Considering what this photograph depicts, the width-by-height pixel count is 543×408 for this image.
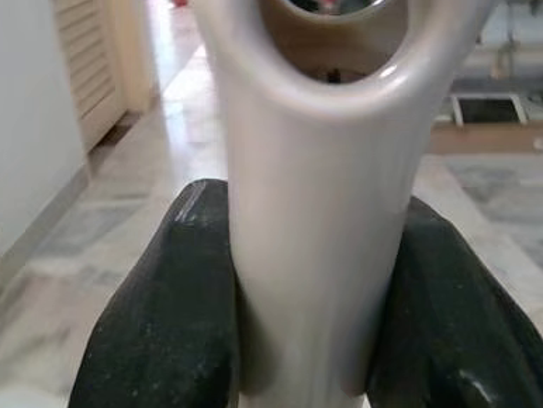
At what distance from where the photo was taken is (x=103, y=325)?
0.216 feet

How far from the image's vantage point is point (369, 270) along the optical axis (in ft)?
0.22

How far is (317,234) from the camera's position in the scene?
0.06 meters

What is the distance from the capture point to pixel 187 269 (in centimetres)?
6.7

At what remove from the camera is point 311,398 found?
0.262ft

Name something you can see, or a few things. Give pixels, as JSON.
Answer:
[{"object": "pale broom handle", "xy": [342, 40]}]

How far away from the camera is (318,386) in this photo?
7.8 cm

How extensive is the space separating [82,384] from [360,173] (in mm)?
37

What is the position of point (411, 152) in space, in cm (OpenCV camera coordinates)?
(1.5, -0.6, 6.1)

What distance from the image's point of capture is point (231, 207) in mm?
67

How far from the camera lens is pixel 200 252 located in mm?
69

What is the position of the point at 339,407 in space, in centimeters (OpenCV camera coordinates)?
(1.0, 2.9, 8.4)
